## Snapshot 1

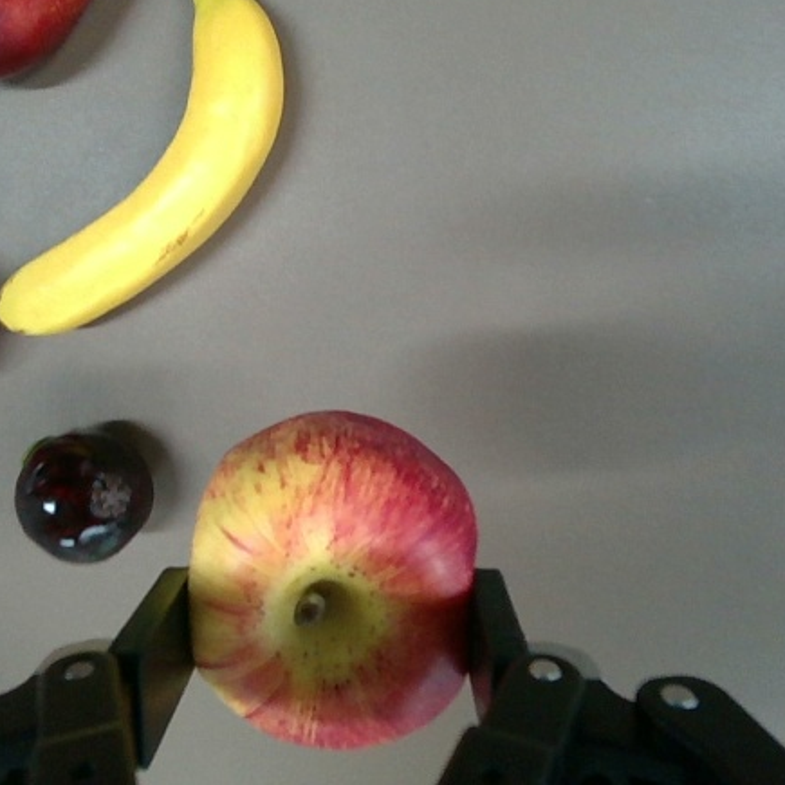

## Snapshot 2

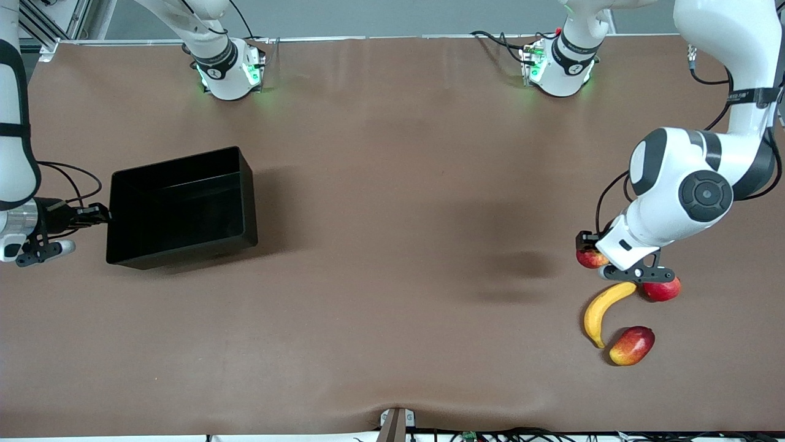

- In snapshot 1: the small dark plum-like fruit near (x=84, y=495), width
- 5.9 cm.
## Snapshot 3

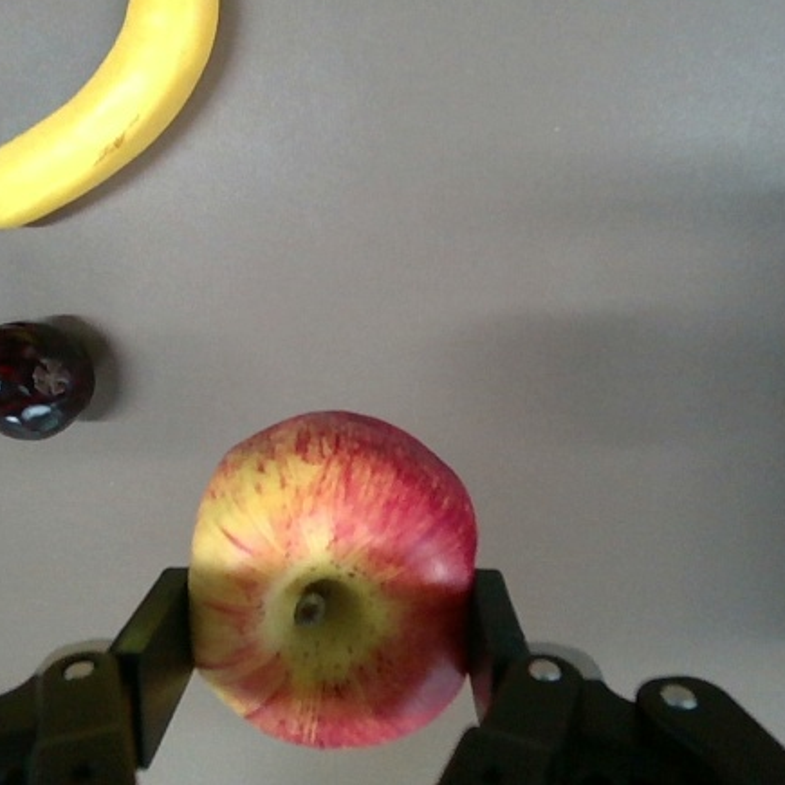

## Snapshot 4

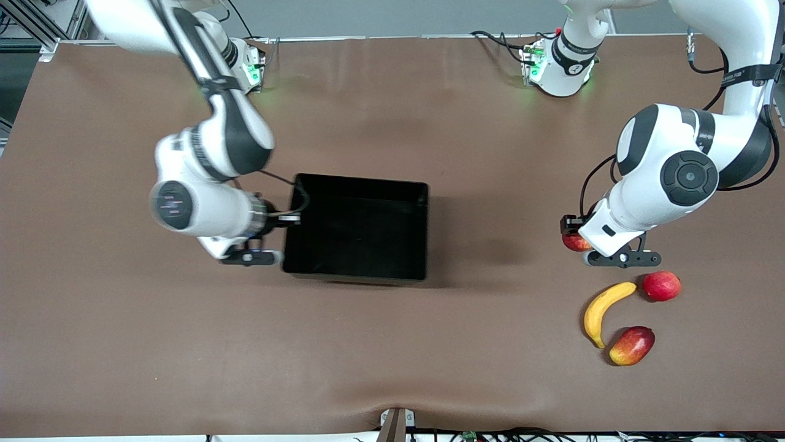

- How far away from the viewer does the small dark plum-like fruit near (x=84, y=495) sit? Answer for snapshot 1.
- 31.0 cm.
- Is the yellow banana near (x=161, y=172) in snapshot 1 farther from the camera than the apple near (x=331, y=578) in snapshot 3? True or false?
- True.
